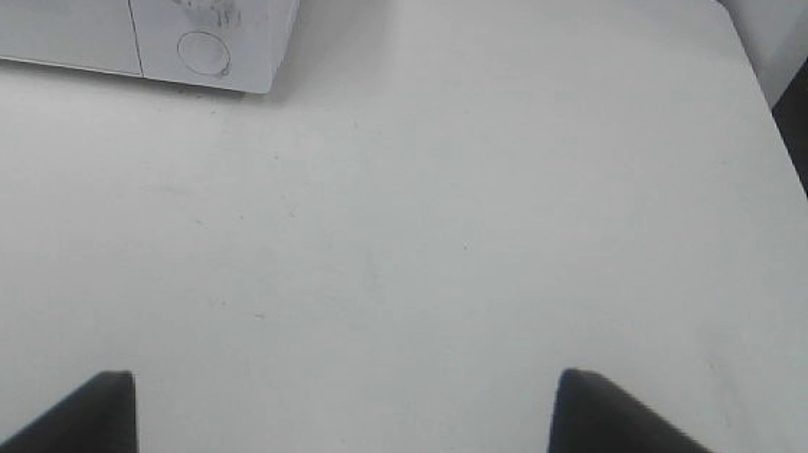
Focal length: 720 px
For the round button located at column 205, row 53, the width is 3.5cm.
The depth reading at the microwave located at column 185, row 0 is 44.5cm.
